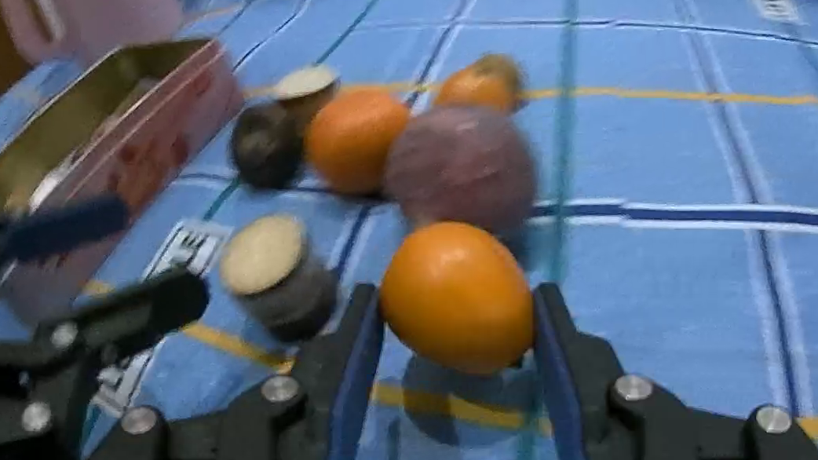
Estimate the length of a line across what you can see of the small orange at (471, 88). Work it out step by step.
Real size ≈ 2.8 cm
Opposite edges: (442, 85), (511, 92)
Size in pixels = √((511 - 442)² + (92 - 85)²) = 69 px
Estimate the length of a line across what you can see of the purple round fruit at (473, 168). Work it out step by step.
Real size ≈ 4.7 cm
Opposite edges: (387, 162), (535, 173)
Size in pixels = √((535 - 387)² + (173 - 162)²) = 148 px
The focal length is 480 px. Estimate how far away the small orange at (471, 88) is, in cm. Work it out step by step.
Distance from the camera = focal length × real size / size in pixels = 480 × 2.8 / 69 = 19.5 cm
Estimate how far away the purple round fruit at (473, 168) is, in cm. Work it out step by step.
Distance from the camera = focal length × real size / size in pixels = 480 × 4.7 / 148 = 15.2 cm
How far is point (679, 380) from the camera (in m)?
0.117
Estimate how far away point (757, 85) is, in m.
0.208
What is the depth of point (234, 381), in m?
0.138
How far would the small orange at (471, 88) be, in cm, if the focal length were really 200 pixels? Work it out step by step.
Distance from the camera = focal length × real size / size in pixels = 200 × 2.8 / 69 = 8.1 cm
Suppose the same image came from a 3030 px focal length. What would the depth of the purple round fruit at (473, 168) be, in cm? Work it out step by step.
Distance from the camera = focal length × real size / size in pixels = 3030 × 4.7 / 148 = 96.2 cm
